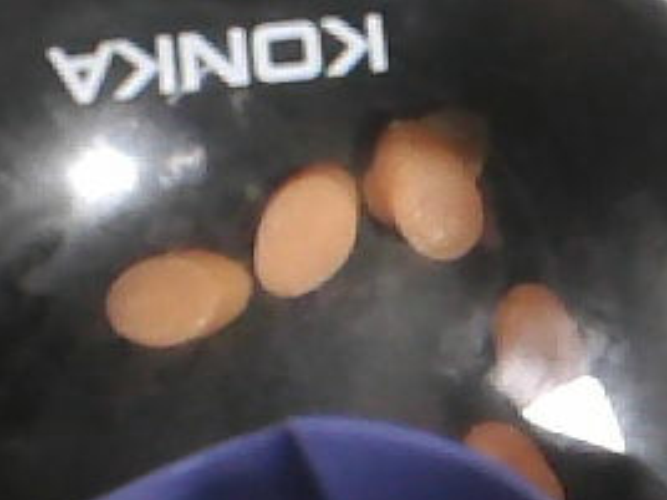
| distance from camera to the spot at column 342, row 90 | 21.7 centimeters |
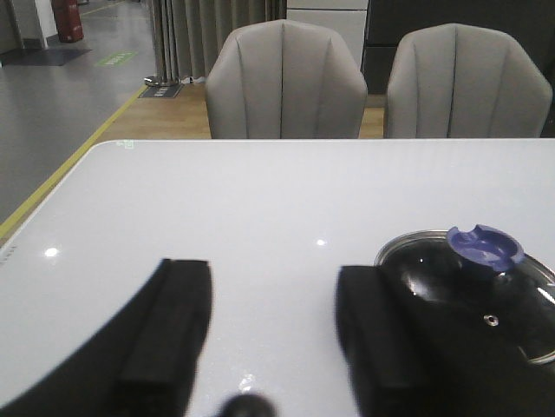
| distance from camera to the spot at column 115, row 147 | 85.8 centimeters |
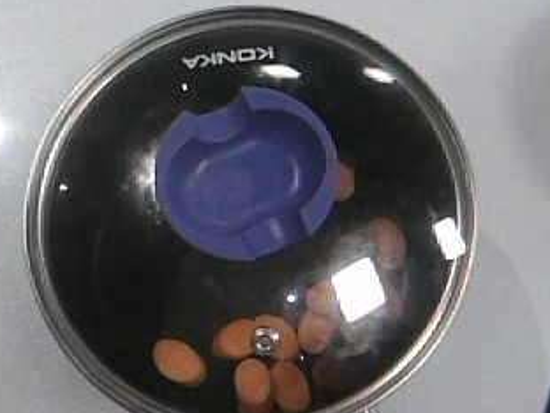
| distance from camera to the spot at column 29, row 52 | 44.9 centimeters |
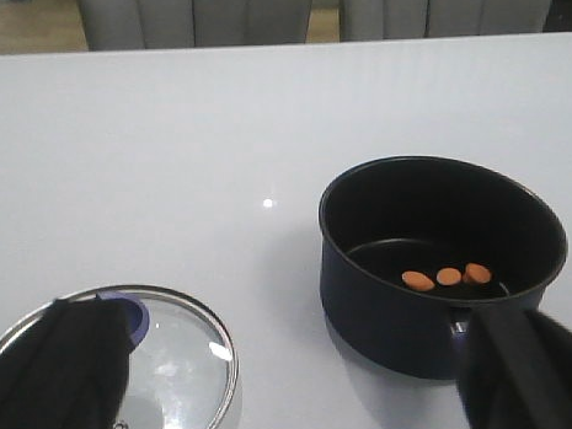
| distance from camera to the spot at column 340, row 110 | 74.1 centimeters |
